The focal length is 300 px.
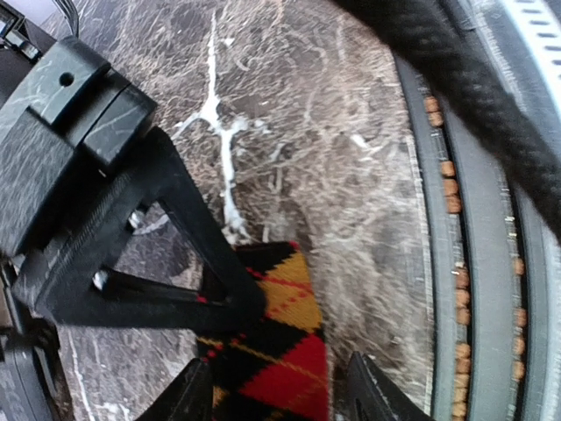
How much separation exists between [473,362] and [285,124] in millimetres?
150

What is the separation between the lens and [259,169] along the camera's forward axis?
0.509 feet

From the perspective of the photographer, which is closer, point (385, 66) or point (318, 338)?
point (318, 338)

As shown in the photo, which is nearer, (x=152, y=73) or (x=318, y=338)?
(x=318, y=338)

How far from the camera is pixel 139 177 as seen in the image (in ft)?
0.25

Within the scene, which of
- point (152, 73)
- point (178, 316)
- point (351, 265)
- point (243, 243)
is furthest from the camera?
point (152, 73)

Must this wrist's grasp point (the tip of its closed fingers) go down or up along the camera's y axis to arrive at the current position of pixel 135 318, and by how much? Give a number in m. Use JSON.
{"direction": "up", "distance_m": 0.020}

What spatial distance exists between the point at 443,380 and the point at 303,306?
0.07 meters

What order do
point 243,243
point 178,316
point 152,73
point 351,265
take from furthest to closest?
1. point 152,73
2. point 243,243
3. point 351,265
4. point 178,316

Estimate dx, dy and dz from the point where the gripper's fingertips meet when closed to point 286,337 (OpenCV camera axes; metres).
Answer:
(0.003, -0.005, 0.017)

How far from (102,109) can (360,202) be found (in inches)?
4.39

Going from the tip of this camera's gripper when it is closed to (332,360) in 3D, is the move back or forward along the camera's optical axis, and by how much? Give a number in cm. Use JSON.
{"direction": "forward", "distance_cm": 2.9}

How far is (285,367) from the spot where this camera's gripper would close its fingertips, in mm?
11

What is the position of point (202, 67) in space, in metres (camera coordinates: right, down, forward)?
(-0.049, -0.100, 0.189)

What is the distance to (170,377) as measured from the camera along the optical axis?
0.482 feet

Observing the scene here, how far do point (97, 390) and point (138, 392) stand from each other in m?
0.05

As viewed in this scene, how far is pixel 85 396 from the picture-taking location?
0.547 feet

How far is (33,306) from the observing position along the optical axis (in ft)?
0.21

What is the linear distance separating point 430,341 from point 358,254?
0.169 ft

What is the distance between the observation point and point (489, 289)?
0.10m

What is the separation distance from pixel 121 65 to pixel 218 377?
0.870 feet

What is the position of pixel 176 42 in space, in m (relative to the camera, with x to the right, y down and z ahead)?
(-0.078, -0.136, 0.208)

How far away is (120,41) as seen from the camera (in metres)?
0.24

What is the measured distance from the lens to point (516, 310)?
98 millimetres

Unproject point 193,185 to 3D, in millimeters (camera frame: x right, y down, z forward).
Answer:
(-24, -8, 90)

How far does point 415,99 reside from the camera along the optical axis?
134mm

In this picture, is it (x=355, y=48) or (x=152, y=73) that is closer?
(x=355, y=48)
